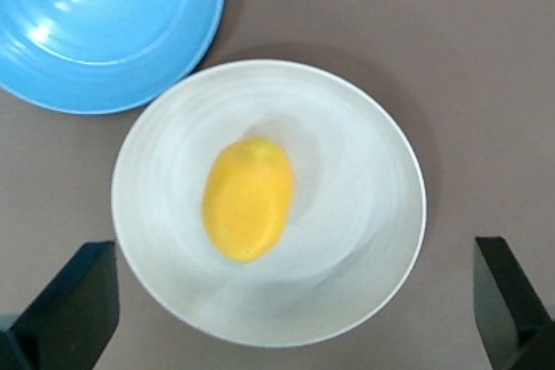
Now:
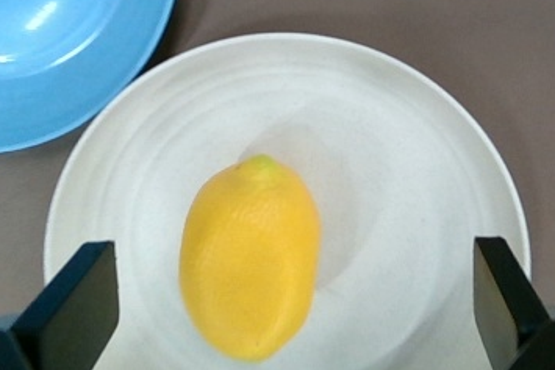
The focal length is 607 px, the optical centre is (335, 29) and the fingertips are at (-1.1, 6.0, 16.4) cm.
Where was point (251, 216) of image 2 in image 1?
[251, 176]
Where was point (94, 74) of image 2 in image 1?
[155, 68]
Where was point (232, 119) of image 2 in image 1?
[243, 106]
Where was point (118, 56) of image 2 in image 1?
[171, 59]
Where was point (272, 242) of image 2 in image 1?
[263, 193]
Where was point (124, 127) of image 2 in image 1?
[170, 106]
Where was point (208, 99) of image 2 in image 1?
[228, 92]
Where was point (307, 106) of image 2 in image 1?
[294, 104]
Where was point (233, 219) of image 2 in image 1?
[240, 177]
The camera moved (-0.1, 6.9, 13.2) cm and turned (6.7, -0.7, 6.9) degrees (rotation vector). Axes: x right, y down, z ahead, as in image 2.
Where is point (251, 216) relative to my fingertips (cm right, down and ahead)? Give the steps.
Same point in image 1: (251, 176)
Lens distortion: small
With the camera's turn undone = (251, 176) rotated by (-6.7, 0.7, -6.9) degrees = (279, 262)
Parallax in y = 262 - 216 = 46 px
Pixels from centre = 262 - 29 = 233 px
Depth = (focal length * move down - pixels from centre * move ahead) / parallax = (607 * 6.9 - 233 * 13.2) / 46 = (4188.3 - 3075.6) / 46 = 1112.7 / 46 = 24.2 cm
Right of the camera = (x - centre x) * depth / focal length = (251 - 335) * 24.2 / 607 = -3.3 cm
Down from the camera = (y - centre y) * depth / focal length = (216 - 29) * 24.2 / 607 = 7.5 cm
From the fingertips = (right, down, depth) - fingertips = (-3.3, 7.5, 24.2) - (-1.1, 6.0, 16.4) = (-2.2, 1.5, 7.8) cm
Between the fingers? no
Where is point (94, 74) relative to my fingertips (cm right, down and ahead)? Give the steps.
Same point in image 1: (155, 68)
Lens distortion: small
With the camera's turn undone = (155, 68) rotated by (-6.7, 0.7, -6.9) degrees = (170, 161)
Parallax in y = 161 - 74 = 87 px
Pixels from centre = 161 - 29 = 132 px
Depth = (focal length * move down - pixels from centre * move ahead) / parallax = (607 * 6.9 - 132 * 13.2) / 87 = (4188.3 - 1742.4) / 87 = 2445.9 / 87 = 28.1 cm
Right of the camera = (x - centre x) * depth / focal length = (94 - 335) * 28.1 / 607 = -11.2 cm
Down from the camera = (y - centre y) * depth / focal length = (74 - 29) * 28.1 / 607 = 2.1 cm
From the fingertips = (right, down, depth) - fingertips = (-11.2, 2.1, 28.1) - (-1.1, 6.0, 16.4) = (-10.1, -3.9, 11.7) cm
Between the fingers? no
